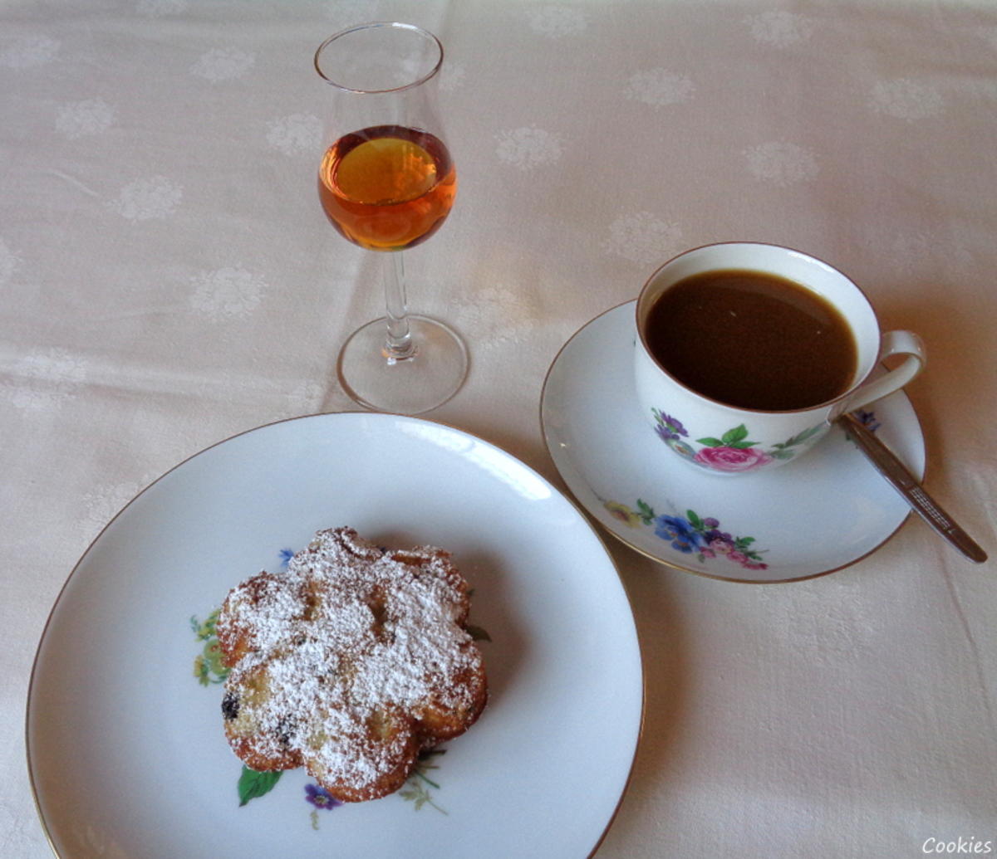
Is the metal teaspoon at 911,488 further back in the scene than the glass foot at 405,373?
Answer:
no
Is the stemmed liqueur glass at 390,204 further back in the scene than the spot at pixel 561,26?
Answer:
no
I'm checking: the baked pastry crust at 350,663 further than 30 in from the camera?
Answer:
no
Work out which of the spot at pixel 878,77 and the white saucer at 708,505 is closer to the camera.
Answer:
the white saucer at 708,505
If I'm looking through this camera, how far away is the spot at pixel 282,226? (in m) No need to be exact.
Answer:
0.53 m
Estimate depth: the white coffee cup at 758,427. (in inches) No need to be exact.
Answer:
16 in
